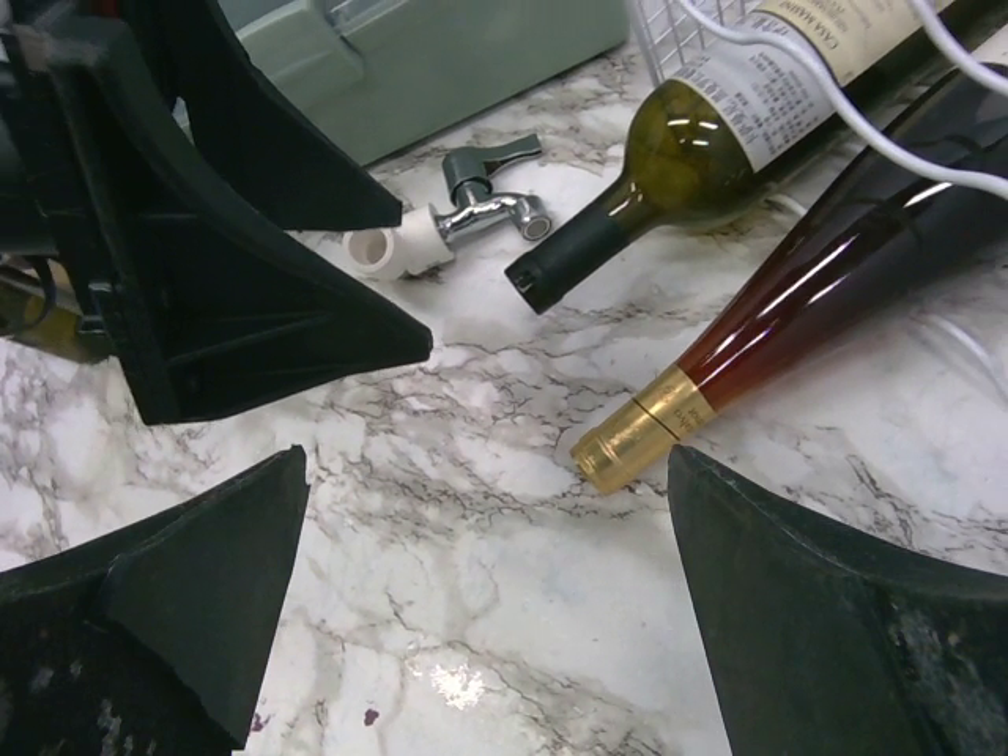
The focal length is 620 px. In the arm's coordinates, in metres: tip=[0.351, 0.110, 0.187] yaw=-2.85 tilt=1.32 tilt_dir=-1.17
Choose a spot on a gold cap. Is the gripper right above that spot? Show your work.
Gold cap: at (618, 449)
Where the gripper would land: (645, 559)
Gap right in the picture ~ 0.002 m
Gap up in the picture ~ 0.041 m
Picture right, in the arm's axes = (cos(yaw), sin(yaw)) = (cos(-2.85), sin(-2.85)) = (-0.958, -0.287)
Picture up, in the arm's axes = (-sin(yaw), cos(yaw)) = (0.287, -0.958)
Move = gap right * picture right + gap up * picture up = 0.002 * (-0.958, -0.287) + 0.041 * (0.287, -0.958) = (0.010, -0.040) m
Target = tip + move = (0.351, 0.110) + (0.010, -0.040) = (0.361, 0.070) m
Distance to move = sqrt(0.010**2 + (-0.040)**2) = 0.041 m
Lined up (within 0.02 m)? 0.041 >= 0.02, so no
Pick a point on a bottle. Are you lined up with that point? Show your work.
Bottle: at (744, 114)
Where the gripper would land: (645, 559)
Gap right in the picture ~ 0.079 m
Gap up in the picture ~ 0.167 m
Picture right, in the arm's axes = (cos(yaw), sin(yaw)) = (cos(-2.85), sin(-2.85)) = (-0.958, -0.287)
Picture up, in the arm's axes = (-sin(yaw), cos(yaw)) = (0.287, -0.958)
Move = gap right * picture right + gap up * picture up = 0.079 * (-0.958, -0.287) + 0.167 * (0.287, -0.958) = (-0.028, -0.183) m
Target = tip + move = (0.351, 0.110) + (-0.028, -0.183) = (0.323, -0.073) m
Distance to move = sqrt((-0.028)**2 + (-0.183)**2) = 0.185 m
Lined up (within 0.02 m)? 0.185 >= 0.02, so no
